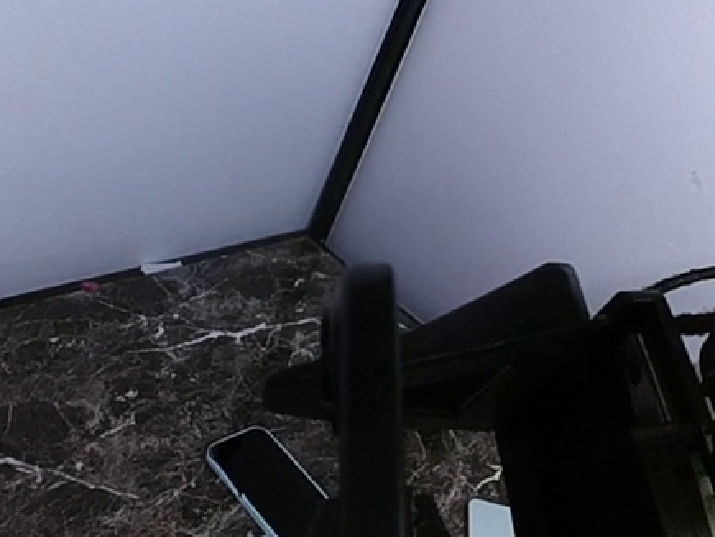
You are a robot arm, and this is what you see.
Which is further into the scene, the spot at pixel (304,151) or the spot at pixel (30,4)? Looks like the spot at pixel (304,151).
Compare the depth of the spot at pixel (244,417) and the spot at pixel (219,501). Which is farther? It would be the spot at pixel (244,417).
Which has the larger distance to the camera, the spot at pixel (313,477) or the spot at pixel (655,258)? The spot at pixel (655,258) is the more distant one.
